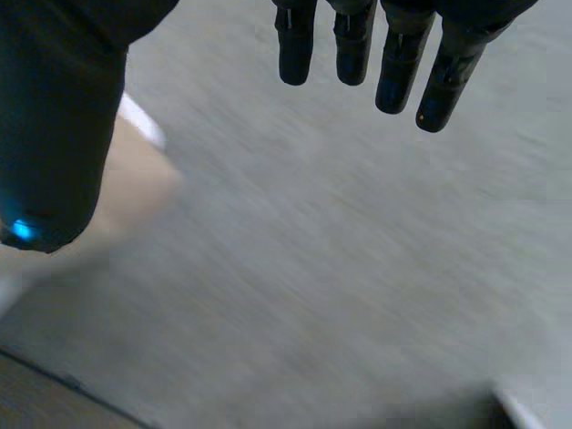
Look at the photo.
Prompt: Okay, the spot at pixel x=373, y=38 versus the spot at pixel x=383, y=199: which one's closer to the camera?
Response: the spot at pixel x=373, y=38

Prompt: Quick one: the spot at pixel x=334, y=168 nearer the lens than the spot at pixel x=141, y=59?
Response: no

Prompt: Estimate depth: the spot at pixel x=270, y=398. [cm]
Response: roughly 90.3 cm

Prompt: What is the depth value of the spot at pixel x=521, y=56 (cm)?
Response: roughly 54.4 cm

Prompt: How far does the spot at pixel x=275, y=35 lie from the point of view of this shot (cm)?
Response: roughly 52.5 cm

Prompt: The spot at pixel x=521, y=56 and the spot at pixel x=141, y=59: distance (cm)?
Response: roughly 57.8 cm

